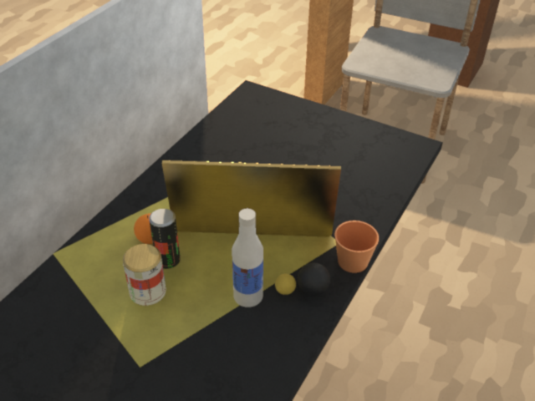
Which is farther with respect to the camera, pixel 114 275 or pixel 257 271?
pixel 114 275

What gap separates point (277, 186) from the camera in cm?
132.2

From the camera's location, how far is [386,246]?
2475 millimetres

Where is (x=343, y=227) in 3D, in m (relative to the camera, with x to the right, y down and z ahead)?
(0.163, 0.058, 1.374)

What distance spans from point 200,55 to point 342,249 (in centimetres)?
89.7

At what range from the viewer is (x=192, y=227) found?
1441mm

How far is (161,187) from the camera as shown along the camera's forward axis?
1568 millimetres

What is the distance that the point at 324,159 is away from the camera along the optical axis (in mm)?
1654

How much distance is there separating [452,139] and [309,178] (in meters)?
1.866

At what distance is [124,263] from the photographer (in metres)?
1.239

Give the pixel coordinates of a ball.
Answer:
(285, 284)

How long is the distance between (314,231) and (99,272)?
0.475 meters

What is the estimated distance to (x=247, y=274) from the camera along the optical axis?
1233 millimetres

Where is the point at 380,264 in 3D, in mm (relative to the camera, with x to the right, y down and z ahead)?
(423, 239, 2405)

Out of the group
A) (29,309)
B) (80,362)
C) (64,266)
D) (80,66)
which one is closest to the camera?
(80,362)

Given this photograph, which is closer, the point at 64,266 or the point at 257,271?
the point at 257,271

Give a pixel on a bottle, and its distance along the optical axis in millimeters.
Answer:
(247, 262), 1211 millimeters

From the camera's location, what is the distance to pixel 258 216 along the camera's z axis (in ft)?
4.596

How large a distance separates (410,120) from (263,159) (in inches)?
63.81
